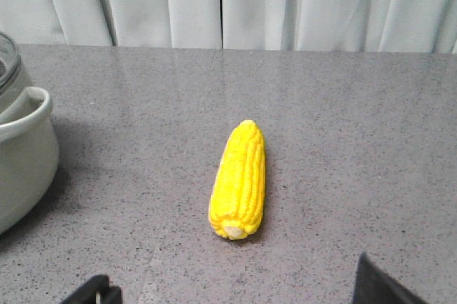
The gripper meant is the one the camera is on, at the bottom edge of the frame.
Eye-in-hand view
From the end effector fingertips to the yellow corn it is twenty-six centimetres.
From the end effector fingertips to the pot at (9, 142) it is thirty-one centimetres.
